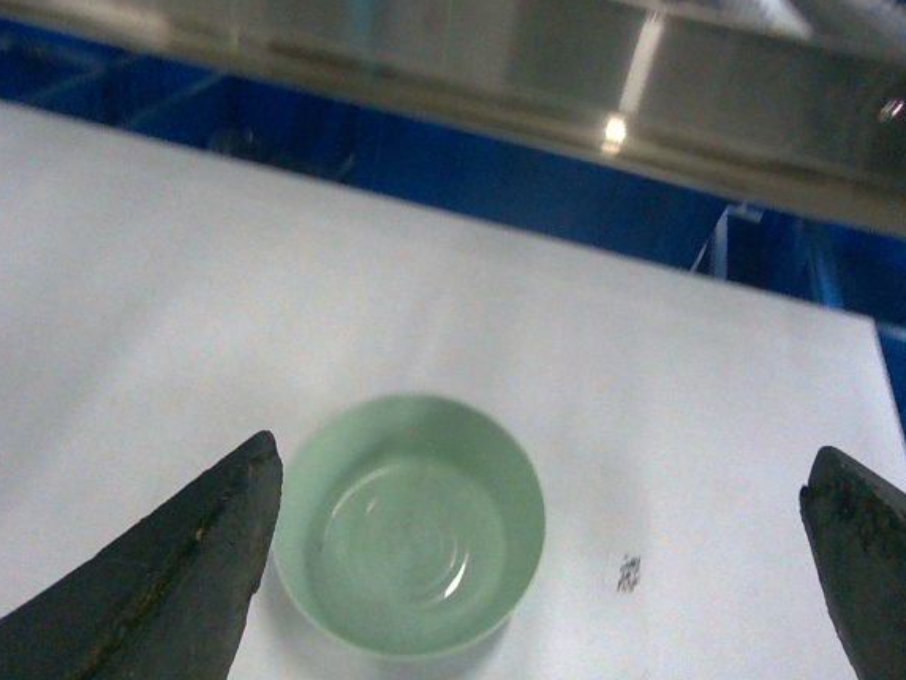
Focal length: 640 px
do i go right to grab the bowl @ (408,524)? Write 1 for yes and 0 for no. 0
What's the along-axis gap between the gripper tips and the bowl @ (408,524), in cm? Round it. 14 centimeters
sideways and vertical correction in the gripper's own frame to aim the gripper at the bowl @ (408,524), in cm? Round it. 5 centimeters to the left, 18 centimeters down
